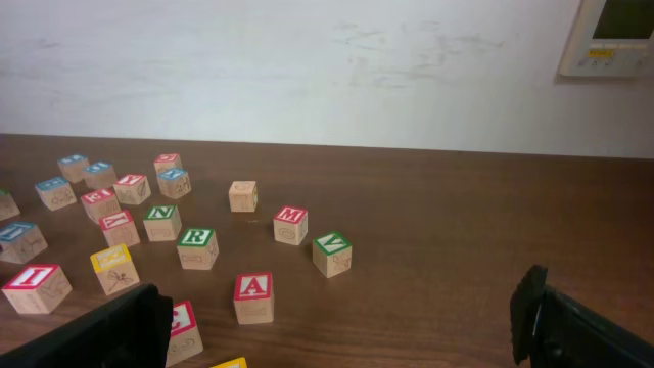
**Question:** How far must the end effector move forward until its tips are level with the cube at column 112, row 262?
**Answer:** 176 mm.

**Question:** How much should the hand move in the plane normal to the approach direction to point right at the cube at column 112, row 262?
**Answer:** Left 199 mm; down 124 mm.

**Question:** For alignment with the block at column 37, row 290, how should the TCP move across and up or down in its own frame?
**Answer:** Left 245 mm; down 129 mm.

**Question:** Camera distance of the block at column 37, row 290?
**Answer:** 280 mm.

